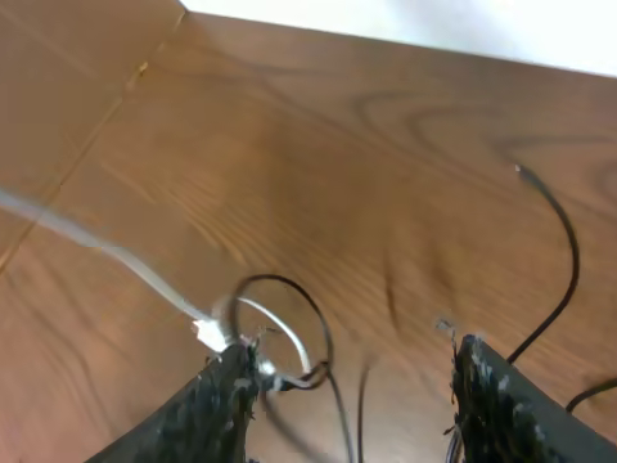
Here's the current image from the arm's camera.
Input: Tell me which of point (10,145) and point (166,396) sits nearer to the lens.
Output: point (166,396)
Input: Compute the depth difference, point (235,88) minus point (553,380). (in cm) Just the number.
Output: 35.6
Input: For my depth test, please say which of point (613,347) and point (283,247) is the farther object.
Output: point (283,247)
Input: Not the pixel distance, the real one: how far is point (613,347) from point (283,247) (cm)? Just the number.
Output: 34.0
Input: How far away from the viewer does point (343,187) sit (cm)? Just the number.
Output: 49.1
